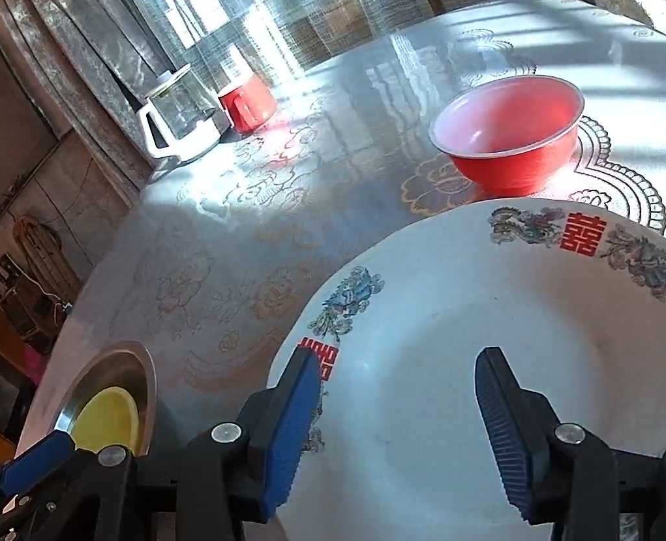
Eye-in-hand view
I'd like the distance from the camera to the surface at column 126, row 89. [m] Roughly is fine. 1.01 m
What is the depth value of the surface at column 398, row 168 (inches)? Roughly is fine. 14 in
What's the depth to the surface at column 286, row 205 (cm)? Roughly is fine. 42 cm
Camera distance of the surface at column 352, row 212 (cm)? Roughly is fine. 35 cm
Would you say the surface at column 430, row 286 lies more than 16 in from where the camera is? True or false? False
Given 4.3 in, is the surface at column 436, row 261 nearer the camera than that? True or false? False
